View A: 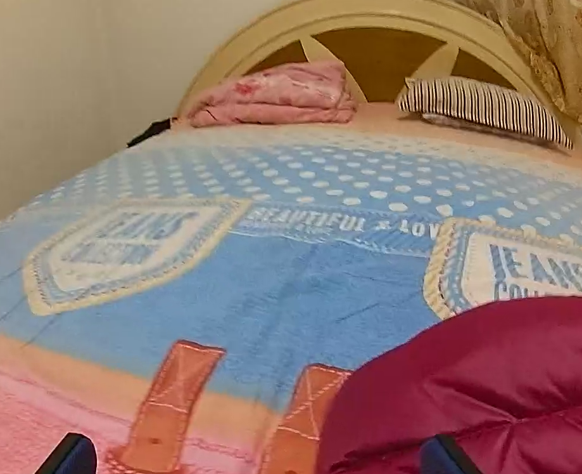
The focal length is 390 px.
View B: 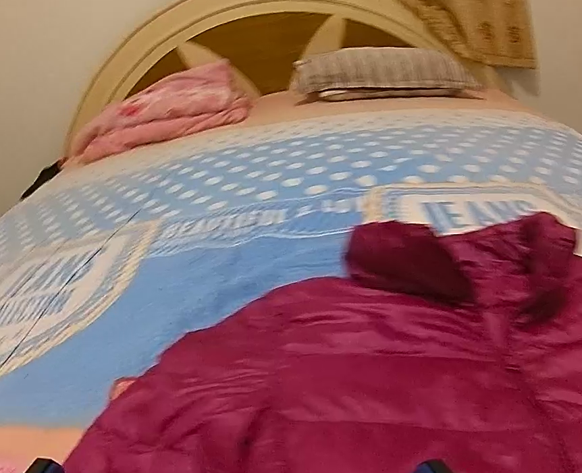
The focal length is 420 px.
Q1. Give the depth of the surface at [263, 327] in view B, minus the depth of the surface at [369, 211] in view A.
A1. -29 centimeters

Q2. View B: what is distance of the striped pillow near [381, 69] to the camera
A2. 131 centimeters

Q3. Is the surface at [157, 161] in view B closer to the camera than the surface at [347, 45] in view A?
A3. Yep

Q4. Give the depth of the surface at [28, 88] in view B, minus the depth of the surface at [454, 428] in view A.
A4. 150 centimeters

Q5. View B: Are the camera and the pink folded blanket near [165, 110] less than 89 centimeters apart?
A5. Nope

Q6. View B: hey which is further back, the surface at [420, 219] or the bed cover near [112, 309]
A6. The surface at [420, 219]

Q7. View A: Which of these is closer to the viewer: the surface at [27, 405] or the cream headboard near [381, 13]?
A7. The surface at [27, 405]

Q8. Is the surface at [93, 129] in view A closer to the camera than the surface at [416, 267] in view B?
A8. Nope

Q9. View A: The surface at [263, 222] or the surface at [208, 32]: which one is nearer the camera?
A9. The surface at [263, 222]

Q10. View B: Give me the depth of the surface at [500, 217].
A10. 48 centimeters

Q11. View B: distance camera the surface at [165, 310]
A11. 38 centimeters

